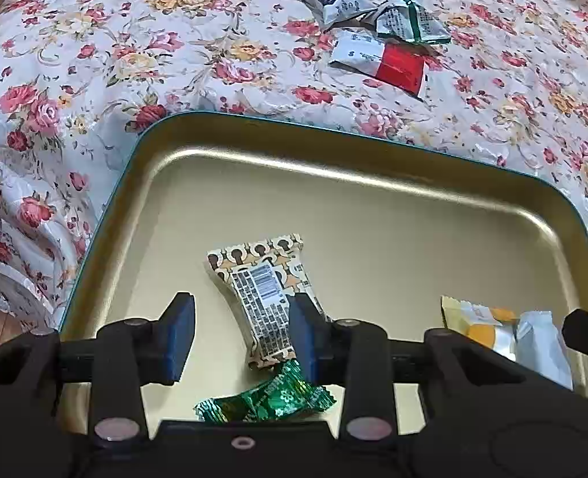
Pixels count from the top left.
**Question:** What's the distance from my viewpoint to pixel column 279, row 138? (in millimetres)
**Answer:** About 272 millimetres

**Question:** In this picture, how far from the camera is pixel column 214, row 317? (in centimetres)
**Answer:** About 22.7 centimetres

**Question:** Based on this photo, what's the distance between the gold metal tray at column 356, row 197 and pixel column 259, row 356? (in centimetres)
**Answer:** About 12.7 centimetres

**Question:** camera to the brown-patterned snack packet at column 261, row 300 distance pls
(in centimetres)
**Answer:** About 21.5 centimetres

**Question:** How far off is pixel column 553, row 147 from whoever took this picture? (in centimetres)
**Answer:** About 31.2 centimetres

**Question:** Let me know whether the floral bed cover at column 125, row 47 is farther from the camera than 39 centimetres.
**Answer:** No

